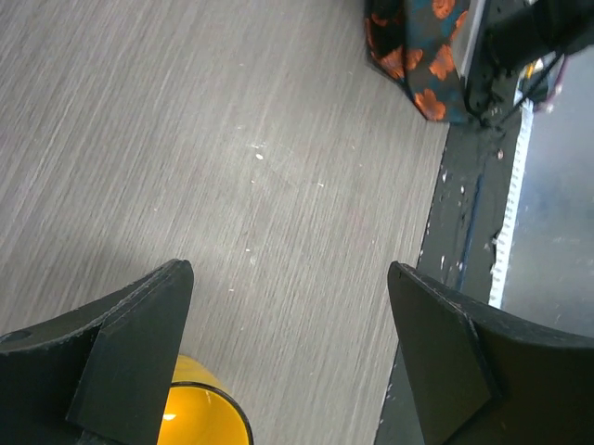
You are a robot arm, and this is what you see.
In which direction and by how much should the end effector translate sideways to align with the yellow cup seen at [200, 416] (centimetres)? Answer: That's 6.9 centimetres left.
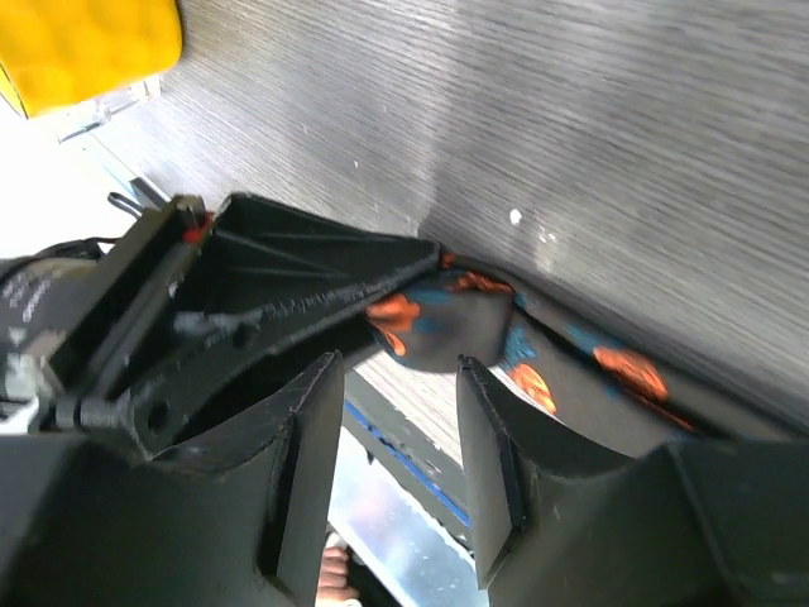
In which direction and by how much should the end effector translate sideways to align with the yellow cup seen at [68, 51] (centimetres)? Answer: That's 14.9 centimetres left.
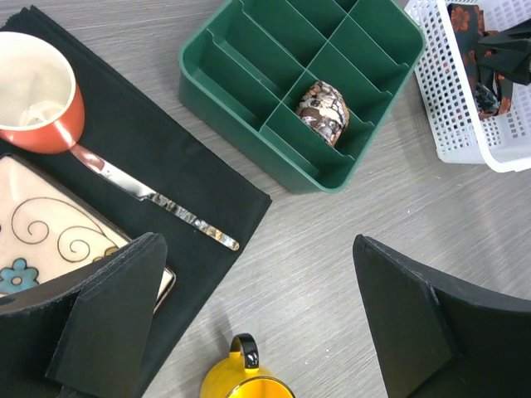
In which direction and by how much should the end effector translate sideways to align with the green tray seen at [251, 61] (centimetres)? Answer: That's 1.4 centimetres left.
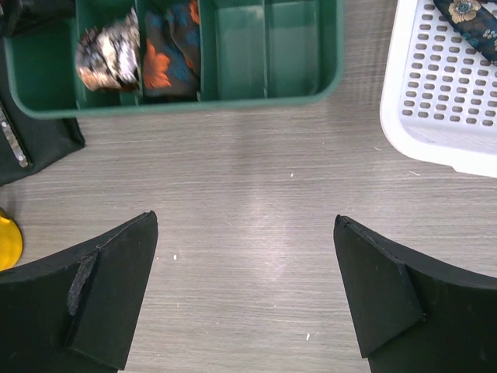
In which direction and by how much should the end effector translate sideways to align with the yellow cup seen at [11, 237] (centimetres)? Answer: That's 29.5 centimetres left.
